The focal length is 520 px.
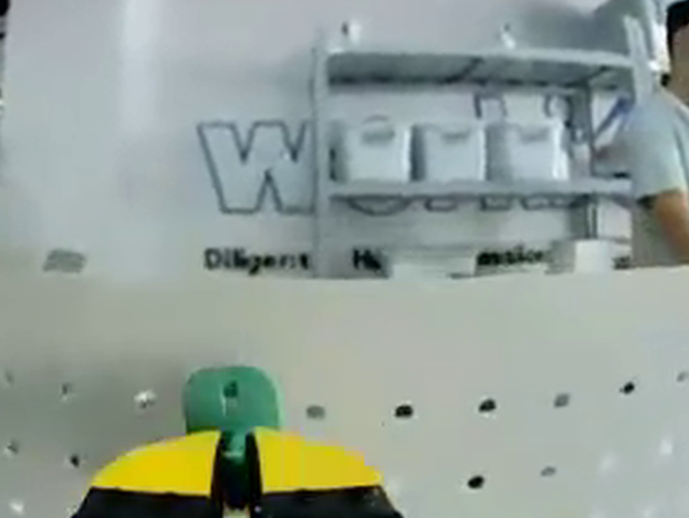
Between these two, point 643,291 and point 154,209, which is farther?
point 154,209

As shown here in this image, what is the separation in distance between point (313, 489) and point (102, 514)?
3.6cm

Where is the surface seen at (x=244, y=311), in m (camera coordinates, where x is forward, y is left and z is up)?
(0.147, 0.028, -0.015)

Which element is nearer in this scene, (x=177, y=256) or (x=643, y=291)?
(x=643, y=291)

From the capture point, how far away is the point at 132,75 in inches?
92.83

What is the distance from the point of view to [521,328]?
0.15 meters

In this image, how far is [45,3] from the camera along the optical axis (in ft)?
7.17

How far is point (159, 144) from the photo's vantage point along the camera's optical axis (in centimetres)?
254.1

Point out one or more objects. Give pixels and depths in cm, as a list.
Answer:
- white perforated plate [623, 395]: 15.5 cm

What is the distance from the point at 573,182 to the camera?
6.982ft

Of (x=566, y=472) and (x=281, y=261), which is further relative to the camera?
(x=281, y=261)

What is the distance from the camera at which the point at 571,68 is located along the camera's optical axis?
7.356 feet

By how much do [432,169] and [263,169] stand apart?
0.94 metres

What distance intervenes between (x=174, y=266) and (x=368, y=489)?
2649mm

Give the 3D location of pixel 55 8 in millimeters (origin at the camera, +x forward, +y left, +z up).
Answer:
(2194, 1464, 1291)

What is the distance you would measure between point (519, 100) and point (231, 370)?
2807mm

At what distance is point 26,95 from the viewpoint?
2209 millimetres

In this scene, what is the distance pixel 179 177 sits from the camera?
2.56 meters
